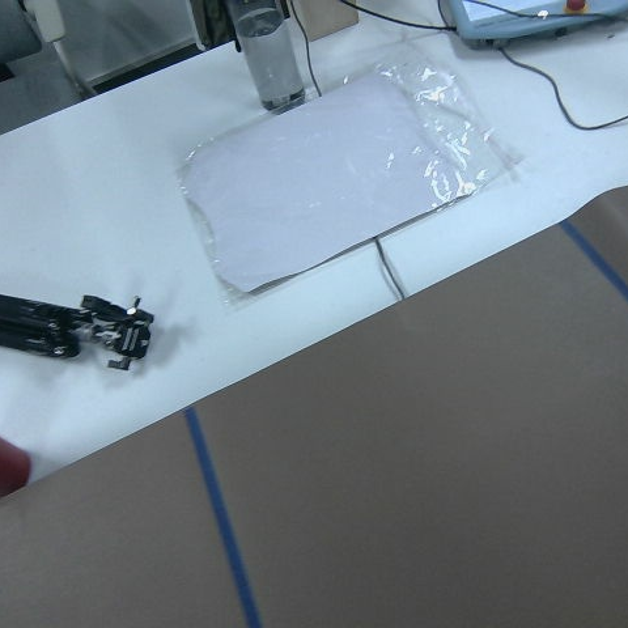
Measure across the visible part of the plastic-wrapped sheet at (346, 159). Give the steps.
Actual span ≈ 41.6 cm
Edge pixels: (206, 226), (470, 102)
Span in pixels = √((470 − 206)² + (226 − 102)²) = 292 px
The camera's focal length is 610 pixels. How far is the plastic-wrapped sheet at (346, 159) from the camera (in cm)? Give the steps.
Distance = focal length × actual span ÷ span in pixels = 610 × 41.6 ÷ 292 = 86.9 cm
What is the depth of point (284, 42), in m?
0.865
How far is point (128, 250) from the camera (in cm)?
81.3
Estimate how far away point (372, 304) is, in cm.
71.7
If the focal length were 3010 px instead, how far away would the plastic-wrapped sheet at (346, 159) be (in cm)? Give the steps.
Distance = focal length × actual span ÷ span in pixels = 3010 × 41.6 ÷ 292 = 428.8 cm
